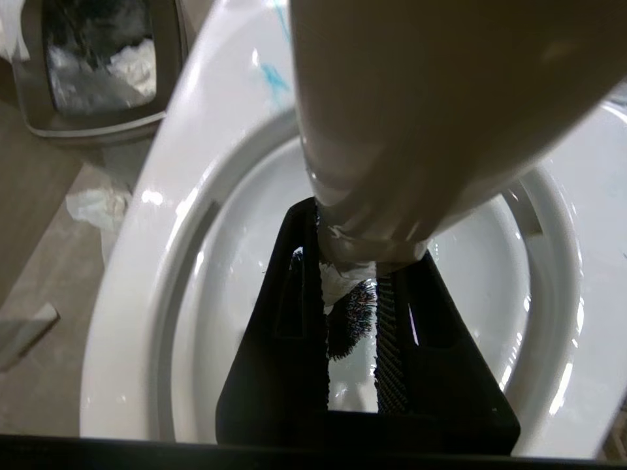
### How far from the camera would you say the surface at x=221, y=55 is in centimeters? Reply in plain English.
31.5 cm, roughly.

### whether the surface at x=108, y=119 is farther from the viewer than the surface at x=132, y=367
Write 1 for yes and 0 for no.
1

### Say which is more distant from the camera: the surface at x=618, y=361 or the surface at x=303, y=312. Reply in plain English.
The surface at x=618, y=361 is the farther one.

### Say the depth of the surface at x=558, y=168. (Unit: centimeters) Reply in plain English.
Depth: 31.1 cm.

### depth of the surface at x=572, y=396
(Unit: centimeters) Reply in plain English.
Estimated at 29.7 cm.

